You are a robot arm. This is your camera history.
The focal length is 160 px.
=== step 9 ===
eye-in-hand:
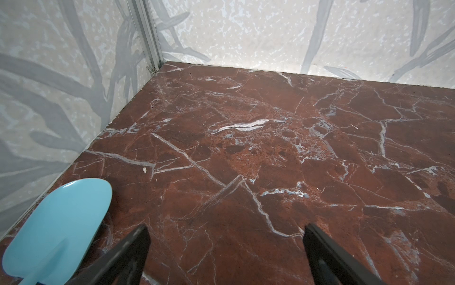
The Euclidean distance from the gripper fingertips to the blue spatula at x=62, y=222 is 16.4 cm.
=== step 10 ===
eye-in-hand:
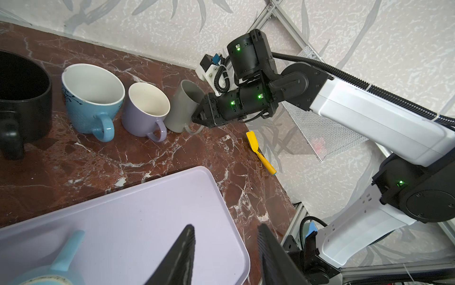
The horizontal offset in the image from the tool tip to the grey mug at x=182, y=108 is 10.0 cm left.
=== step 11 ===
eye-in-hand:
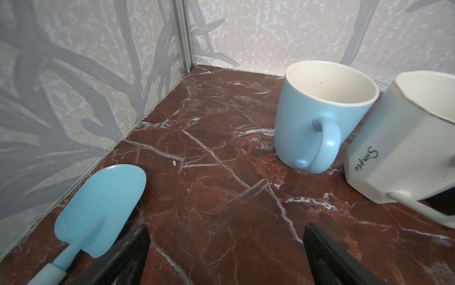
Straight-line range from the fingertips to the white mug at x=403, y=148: 15.0 cm.
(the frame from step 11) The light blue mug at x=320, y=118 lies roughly 11.5 cm from the fingertips.
